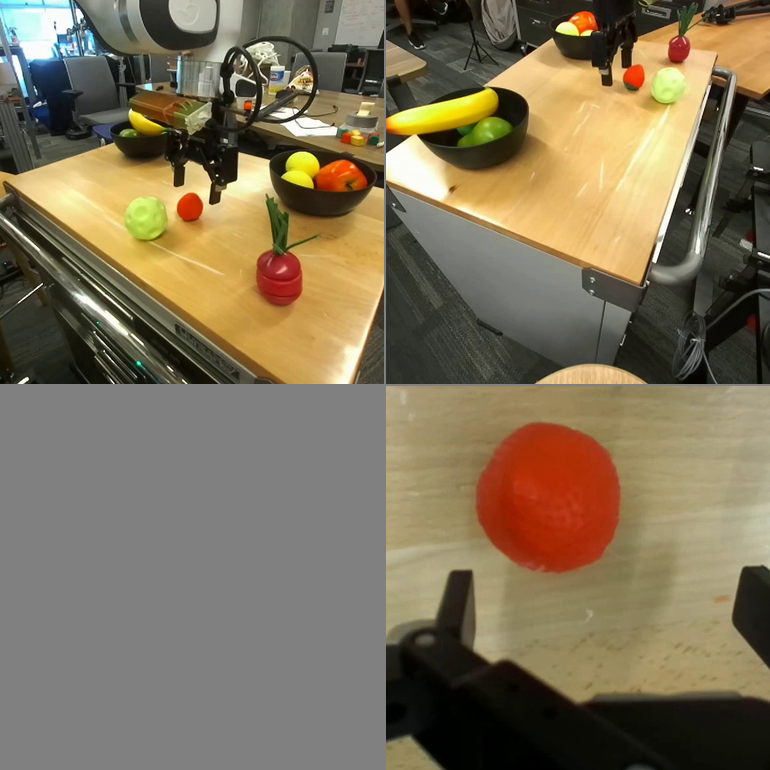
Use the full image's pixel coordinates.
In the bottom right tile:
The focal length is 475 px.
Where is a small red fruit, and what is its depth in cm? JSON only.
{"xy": [546, 496], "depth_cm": 13.2}
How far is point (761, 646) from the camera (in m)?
0.140
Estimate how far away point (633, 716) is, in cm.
8.8
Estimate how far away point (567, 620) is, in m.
0.178
